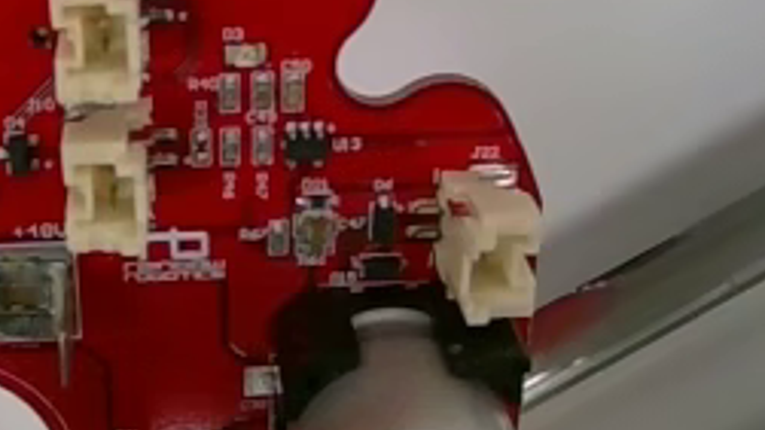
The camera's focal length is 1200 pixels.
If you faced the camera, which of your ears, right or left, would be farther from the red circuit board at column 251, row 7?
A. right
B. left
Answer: B
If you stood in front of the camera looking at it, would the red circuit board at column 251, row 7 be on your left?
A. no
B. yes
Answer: A
